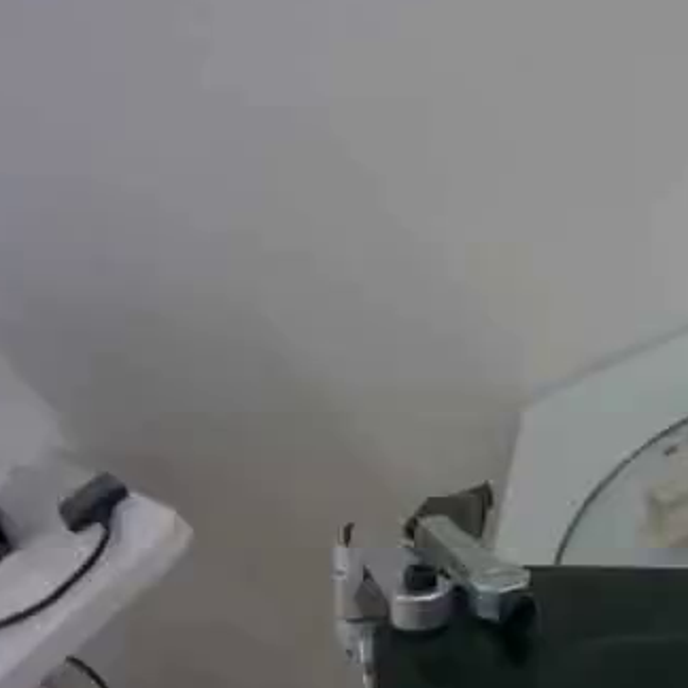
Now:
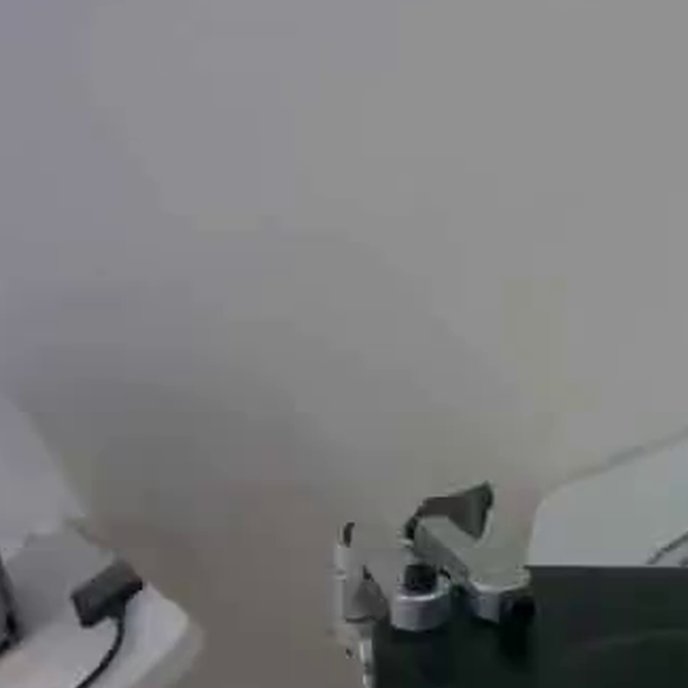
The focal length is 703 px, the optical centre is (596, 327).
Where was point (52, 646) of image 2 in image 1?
[41, 552]
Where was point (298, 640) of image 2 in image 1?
[295, 558]
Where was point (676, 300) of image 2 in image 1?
[653, 198]
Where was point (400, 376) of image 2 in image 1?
[377, 290]
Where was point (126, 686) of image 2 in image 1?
[116, 577]
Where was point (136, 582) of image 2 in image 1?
[121, 489]
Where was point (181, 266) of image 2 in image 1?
[142, 184]
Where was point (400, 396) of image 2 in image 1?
[378, 309]
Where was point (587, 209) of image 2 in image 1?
[558, 105]
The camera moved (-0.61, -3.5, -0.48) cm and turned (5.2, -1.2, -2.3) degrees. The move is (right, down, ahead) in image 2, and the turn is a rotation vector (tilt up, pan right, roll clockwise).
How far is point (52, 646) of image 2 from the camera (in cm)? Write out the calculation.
In image 1: (41, 552)
Lens distortion: small
Corrected for the turn = (41, 552) rotated by (-5.2, 1.2, 2.3) degrees = (37, 597)
Disparity in y = 597 - 646 = -49 px
Pixels from centre = 597 - 327 = 270 px
Depth = (focal length * move down - pixels from centre * move ahead) / disparity = (703 * (-3.5) - 270 * (-0.48)) / (-49) = (-2460.5 - (-129.6)) / (-49) = -2330.9 / (-49) = 47.6 cm
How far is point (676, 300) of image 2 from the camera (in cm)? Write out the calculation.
In image 1: (653, 198)
Lens distortion: small
Corrected for the turn = (653, 198) rotated by (-5.2, 1.2, 2.3) degrees = (671, 265)
Disparity in y = 265 - 300 = -35 px
Pixels from centre = 265 - 327 = -62 px
Depth = (focal length * move down - pixels from centre * move ahead) / disparity = (703 * (-3.5) - (-62) * (-0.48)) / (-35) = (-2460.5 - 29.76) / (-35) = -2490.26 / (-35) = 71.2 cm
